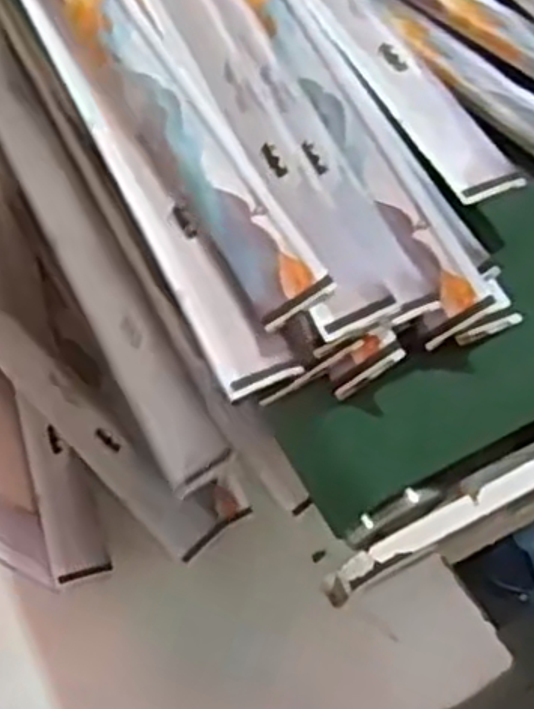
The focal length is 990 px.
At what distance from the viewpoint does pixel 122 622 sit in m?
0.486

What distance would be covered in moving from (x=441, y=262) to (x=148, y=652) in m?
0.240

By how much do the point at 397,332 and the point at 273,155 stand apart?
0.283 feet

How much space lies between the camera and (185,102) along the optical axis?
1.348ft

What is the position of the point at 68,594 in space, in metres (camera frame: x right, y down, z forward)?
(-0.101, 0.122, 0.490)

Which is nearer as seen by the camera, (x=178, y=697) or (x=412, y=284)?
(x=412, y=284)

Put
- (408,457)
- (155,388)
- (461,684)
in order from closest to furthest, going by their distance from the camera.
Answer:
(408,457) < (155,388) < (461,684)

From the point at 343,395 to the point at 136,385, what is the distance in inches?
4.16

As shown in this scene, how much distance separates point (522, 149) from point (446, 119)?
1.48 inches

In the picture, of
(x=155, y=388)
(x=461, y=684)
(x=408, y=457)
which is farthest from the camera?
(x=461, y=684)

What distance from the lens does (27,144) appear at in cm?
48.2

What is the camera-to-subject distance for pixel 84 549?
0.498 m

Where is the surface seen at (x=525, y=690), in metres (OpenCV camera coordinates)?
(0.236, 0.308, 0.917)

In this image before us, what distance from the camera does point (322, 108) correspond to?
0.415 metres

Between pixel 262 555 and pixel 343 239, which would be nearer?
pixel 343 239

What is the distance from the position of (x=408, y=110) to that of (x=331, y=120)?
32 millimetres

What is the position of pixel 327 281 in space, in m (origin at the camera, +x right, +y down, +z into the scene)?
(0.022, -0.027, 0.377)

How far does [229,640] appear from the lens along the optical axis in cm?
48.8

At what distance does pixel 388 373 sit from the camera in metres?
0.381

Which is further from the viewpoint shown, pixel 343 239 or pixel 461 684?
pixel 461 684

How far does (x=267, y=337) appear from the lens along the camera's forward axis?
0.379 metres

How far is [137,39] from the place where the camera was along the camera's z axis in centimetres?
42.5

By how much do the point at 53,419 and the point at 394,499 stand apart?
0.215 meters
